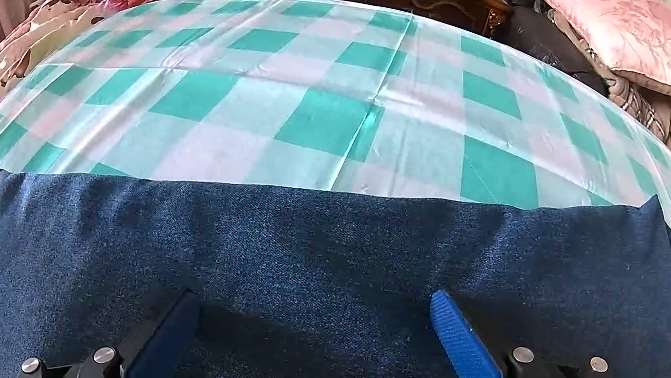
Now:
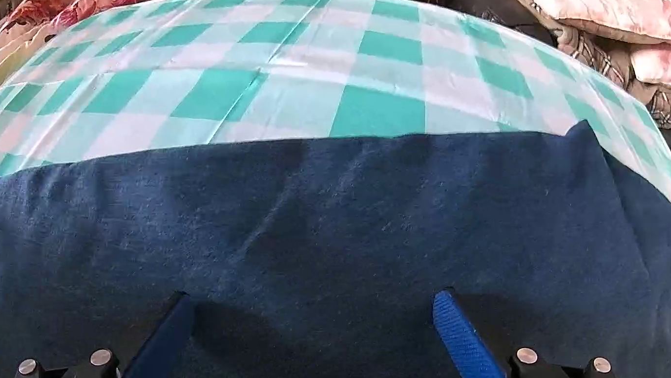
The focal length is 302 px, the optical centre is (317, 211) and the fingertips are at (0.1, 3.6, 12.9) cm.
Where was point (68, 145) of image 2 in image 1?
[133, 149]
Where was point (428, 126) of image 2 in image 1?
[540, 192]
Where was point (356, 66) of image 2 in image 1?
[467, 113]
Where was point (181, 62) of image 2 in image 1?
[272, 73]
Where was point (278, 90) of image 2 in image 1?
[398, 130]
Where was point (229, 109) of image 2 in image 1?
[349, 144]
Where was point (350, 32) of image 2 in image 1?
[449, 70]
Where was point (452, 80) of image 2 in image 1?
[548, 140]
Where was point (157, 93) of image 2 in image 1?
[249, 106]
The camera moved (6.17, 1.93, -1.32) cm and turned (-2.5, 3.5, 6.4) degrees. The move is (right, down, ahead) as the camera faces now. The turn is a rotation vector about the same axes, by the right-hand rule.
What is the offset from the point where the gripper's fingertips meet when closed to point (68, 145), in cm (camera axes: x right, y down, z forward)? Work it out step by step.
Same point in image 1: (133, 149)
Lens distortion: too large to triangulate
Estimated depth ~ 18.0 cm
Right of the camera ~ -20.5 cm
Down from the camera ~ -5.4 cm
Offset = (right, down, depth) - fingertips = (-20.5, -5.4, 18.0) - (0.1, 3.6, 12.9) = (-20.6, -9.0, 5.1) cm
Would the fingertips close on that exact spot? no
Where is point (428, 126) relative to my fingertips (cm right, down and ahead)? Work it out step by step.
Same point in image 1: (540, 192)
Lens distortion: too large to triangulate
Estimated depth ~ 17.8 cm
Right of the camera ~ 7.0 cm
Down from the camera ~ -5.4 cm
Offset = (right, down, depth) - fingertips = (7.0, -5.4, 17.8) - (0.1, 3.6, 12.9) = (6.9, -9.0, 4.9) cm
Would the fingertips close on that exact spot? no
